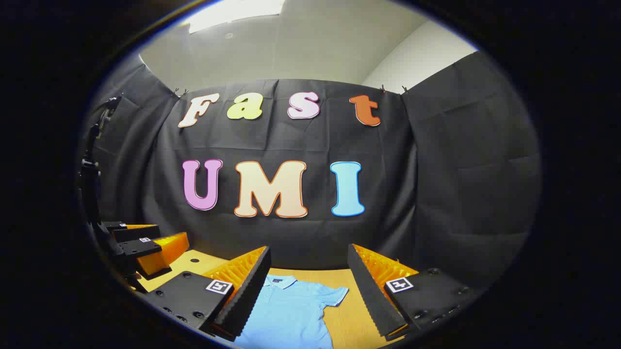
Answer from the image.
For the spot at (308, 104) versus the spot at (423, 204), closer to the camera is the spot at (423, 204).
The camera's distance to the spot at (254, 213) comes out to 67 cm.
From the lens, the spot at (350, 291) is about 44 cm away.
